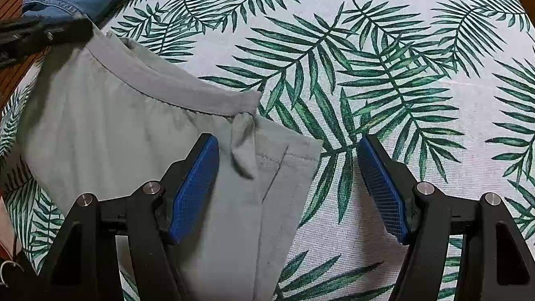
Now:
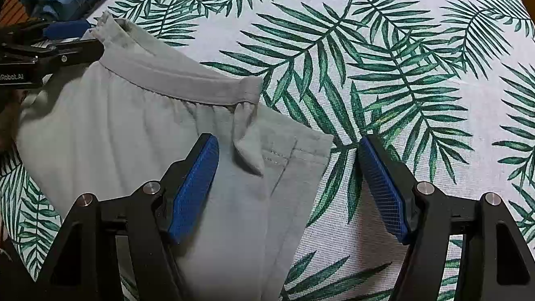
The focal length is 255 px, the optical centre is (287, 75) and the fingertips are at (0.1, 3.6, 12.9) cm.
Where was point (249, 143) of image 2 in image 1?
[244, 150]
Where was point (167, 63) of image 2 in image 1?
[167, 75]
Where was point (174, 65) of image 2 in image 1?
[174, 77]
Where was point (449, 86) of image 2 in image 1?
[439, 86]
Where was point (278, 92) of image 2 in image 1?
[270, 101]
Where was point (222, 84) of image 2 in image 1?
[220, 96]
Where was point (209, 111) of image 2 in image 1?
[208, 119]
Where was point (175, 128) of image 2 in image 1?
[175, 134]
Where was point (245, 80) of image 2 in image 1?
[243, 93]
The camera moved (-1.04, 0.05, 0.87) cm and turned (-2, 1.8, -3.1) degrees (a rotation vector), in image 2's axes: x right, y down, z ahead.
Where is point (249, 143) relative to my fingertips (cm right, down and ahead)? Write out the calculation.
Match in image 1: (244, 150)
Lens distortion: small
Without the rotation = (244, 150) rotated by (2, -1.8, 3.1) degrees = (232, 138)
Disparity in x = 232 - 249 = -17 px
Pixels from centre = 232 - 287 = -55 px
Depth = (focal length * move right - pixels from centre * move ahead) / disparity = (255 * (-1.04) - (-55) * 0.87) / (-17) = (-265.2 - (-47.85)) / (-17) = -217.35 / (-17) = 12.8 cm
Right of the camera = (x - centre x) * depth / focal length = (249 - 287) * 12.8 / 255 = -1.9 cm
Down from the camera = (y - centre y) * depth / focal length = (143 - 75) * 12.8 / 255 = 3.4 cm
Offset = (right, down, depth) - fingertips = (-1.9, 3.4, 12.8) - (0.1, 3.6, 12.9) = (-2.0, -0.2, -0.1) cm
Between the fingers? maybe
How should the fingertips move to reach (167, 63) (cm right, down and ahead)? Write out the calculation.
Match in image 1: (167, 75)
Lens distortion: small
Without the rotation = (167, 75) rotated by (2, -1.8, 3.1) degrees = (157, 59)
Disparity in x = 157 - 167 = -10 px
Pixels from centre = 157 - 287 = -130 px
Depth = (focal length * move right - pixels from centre * move ahead) / disparity = (255 * (-1.04) - (-130) * 0.87) / (-10) = (-265.2 - (-113.1)) / (-10) = -152.1 / (-10) = 15.2 cm
Right of the camera ≈ -7.8 cm
Down from the camera ≈ -0.8 cm
Offset = (right, down, depth) - fingertips = (-7.8, -0.8, 15.2) - (0.1, 3.6, 12.9) = (-7.9, -4.4, 2.3) cm
Between the fingers? no
